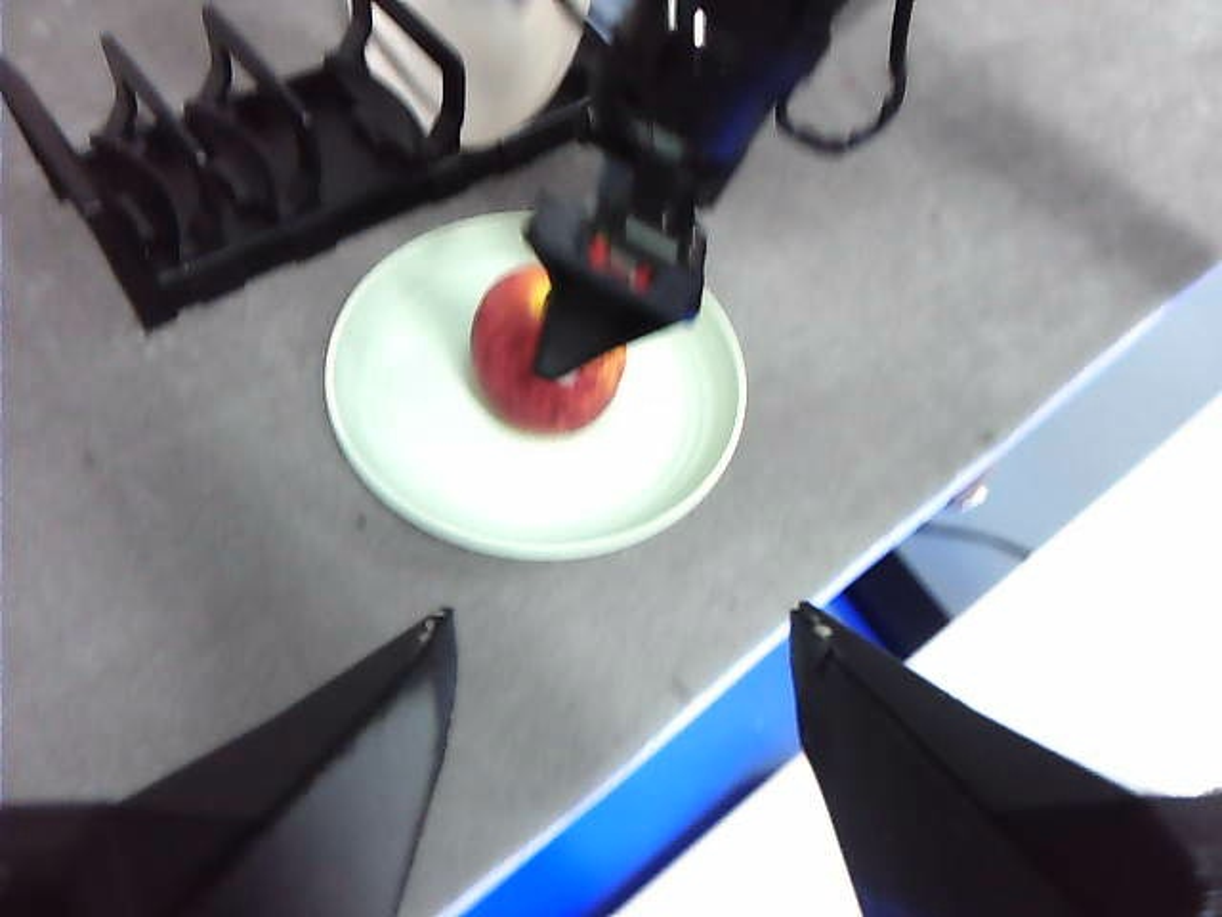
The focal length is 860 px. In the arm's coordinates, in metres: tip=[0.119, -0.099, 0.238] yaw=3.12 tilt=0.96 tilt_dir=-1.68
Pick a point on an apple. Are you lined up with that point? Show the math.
Apple: pixel (531, 402)
Going straight down, the gripper lands at: (551, 882)
Offset right in the image ≈ -0.018 m
Offset up in the image ≈ 0.188 m
Image right, in the arm's axes = (cos(yaw), sin(yaw)) = (cos(3.12), sin(3.12)) = (-1.000, 0.022)
Image up, in the arm's axes = (-sin(yaw), cos(yaw)) = (-0.022, -1.000)
Move = offset right × image right + offset up × image up = -0.018 × (-1.000, 0.022) + 0.188 × (-0.022, -1.000) = (0.014, -0.188) m
Goal = tip + move = (0.119, -0.099) + (0.014, -0.188) = (0.133, -0.287) m
Distance to move = √(0.014² + (-0.188)²) = 0.189 m
Lined up (within 0.02 m)? 0.189 ≥ 0.02, so no
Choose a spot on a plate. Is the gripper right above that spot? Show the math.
Plate: pixel (493, 488)
Going straight down, the gripper lands at: (551, 882)
Offset right in the image ≈ -0.034 m
Offset up in the image ≈ 0.163 m
Image right, in the arm's axes = (cos(yaw), sin(yaw)) = (cos(3.12), sin(3.12)) = (-1.000, 0.022)
Image up, in the arm's axes = (-sin(yaw), cos(yaw)) = (-0.022, -1.000)
Move = offset right × image right + offset up × image up = -0.034 × (-1.000, 0.022) + 0.163 × (-0.022, -1.000) = (0.030, -0.164) m
Goal = tip + move = (0.119, -0.099) + (0.030, -0.164) = (0.149, -0.263) m
Distance to move = √(0.030² + (-0.164)²) = 0.167 m
Lined up (within 0.02 m)? 0.167 ≥ 0.02, so no
